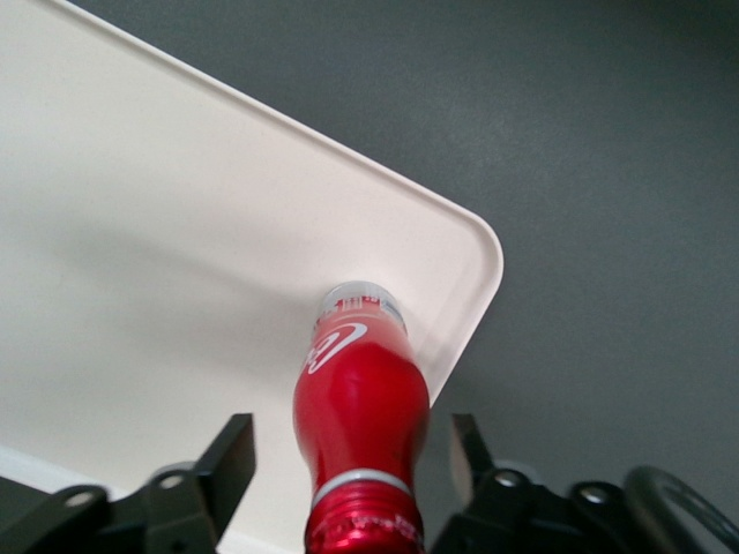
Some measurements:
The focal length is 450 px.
> What depth would a depth sensor at the camera report for the coke bottle @ <355, 427>?
Around 0.126 m.
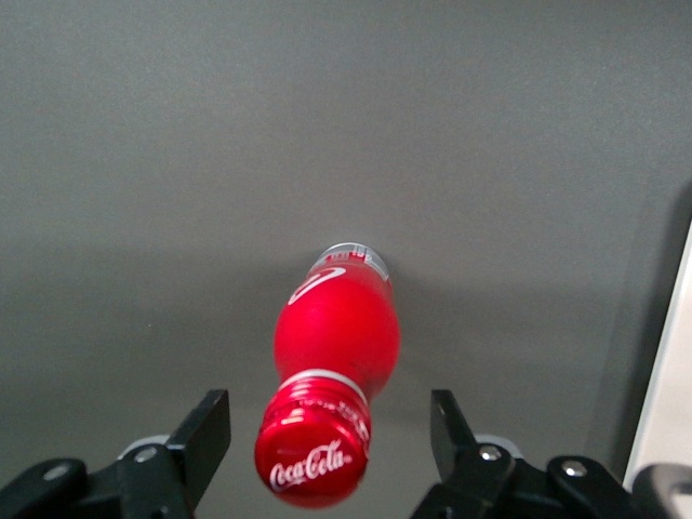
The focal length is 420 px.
> What depth would a depth sensor at the camera report for the point at <215, 183>?
Around 0.269 m.
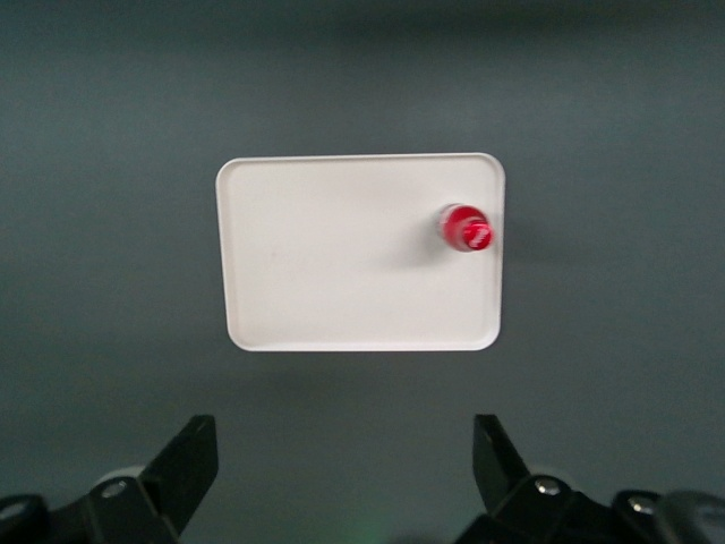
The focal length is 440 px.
> What depth would a depth sensor at the camera report for the beige tray @ <341, 261>?
Around 0.604 m.
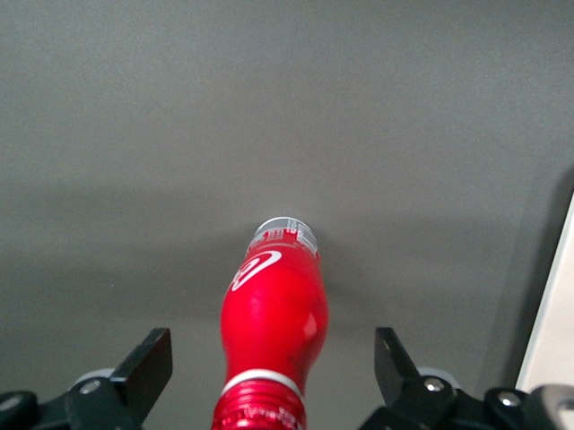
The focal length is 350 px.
> What depth would a depth sensor at the camera report for the coke bottle @ <273, 317>?
Around 0.132 m.
